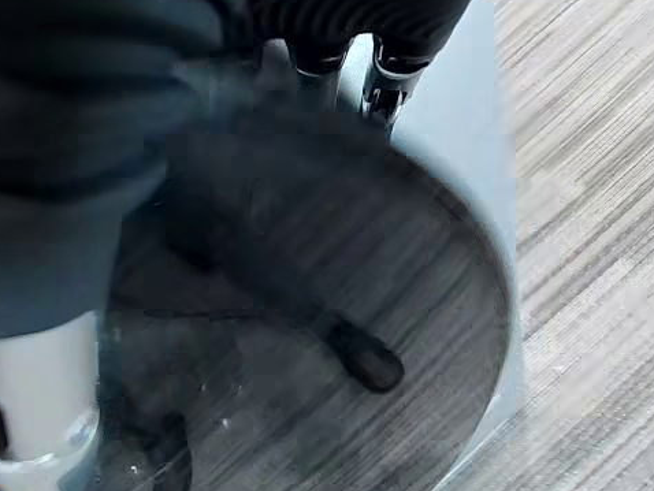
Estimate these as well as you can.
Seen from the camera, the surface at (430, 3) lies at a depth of 9 cm.
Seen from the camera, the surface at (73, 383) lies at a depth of 7 cm.
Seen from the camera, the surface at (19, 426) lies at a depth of 7 cm.
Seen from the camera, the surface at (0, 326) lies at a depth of 6 cm.
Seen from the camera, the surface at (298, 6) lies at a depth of 9 cm.
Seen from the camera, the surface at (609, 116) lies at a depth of 72 cm.
